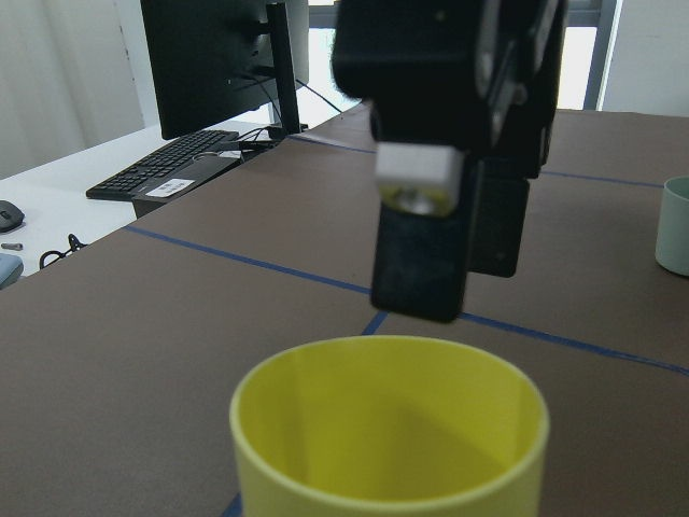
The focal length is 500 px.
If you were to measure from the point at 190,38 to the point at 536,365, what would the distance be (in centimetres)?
76.8

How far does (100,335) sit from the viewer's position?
18.72 inches

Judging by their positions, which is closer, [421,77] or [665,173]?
[421,77]

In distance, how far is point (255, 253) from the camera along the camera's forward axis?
0.59m

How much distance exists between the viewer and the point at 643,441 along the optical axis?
1.126 feet

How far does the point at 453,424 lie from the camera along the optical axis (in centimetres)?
14.7

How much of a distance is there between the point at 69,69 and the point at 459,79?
7.470 ft

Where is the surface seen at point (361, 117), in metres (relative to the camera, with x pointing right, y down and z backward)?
(0.036, -0.307, -1.075)

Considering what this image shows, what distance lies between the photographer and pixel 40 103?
203.2 centimetres

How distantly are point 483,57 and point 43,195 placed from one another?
3.647 ft

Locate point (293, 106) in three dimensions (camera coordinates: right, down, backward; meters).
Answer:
(-0.106, -0.321, -1.038)

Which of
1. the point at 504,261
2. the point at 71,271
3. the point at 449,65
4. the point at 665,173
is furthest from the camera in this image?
the point at 665,173

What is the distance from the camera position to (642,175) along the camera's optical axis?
74.0 centimetres

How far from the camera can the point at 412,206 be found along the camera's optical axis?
0.11 metres

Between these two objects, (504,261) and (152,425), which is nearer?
(504,261)

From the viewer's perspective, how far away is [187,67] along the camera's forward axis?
861mm

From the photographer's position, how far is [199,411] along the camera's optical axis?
1.268 feet

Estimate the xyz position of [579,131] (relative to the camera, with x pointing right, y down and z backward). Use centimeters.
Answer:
(43.6, -23.9, -92.6)

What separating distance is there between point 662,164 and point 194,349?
29.24 inches

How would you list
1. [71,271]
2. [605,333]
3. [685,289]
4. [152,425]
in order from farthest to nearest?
[71,271]
[685,289]
[605,333]
[152,425]

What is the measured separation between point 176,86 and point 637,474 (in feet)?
2.73

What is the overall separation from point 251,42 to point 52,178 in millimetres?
526

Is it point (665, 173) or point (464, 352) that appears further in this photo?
point (665, 173)
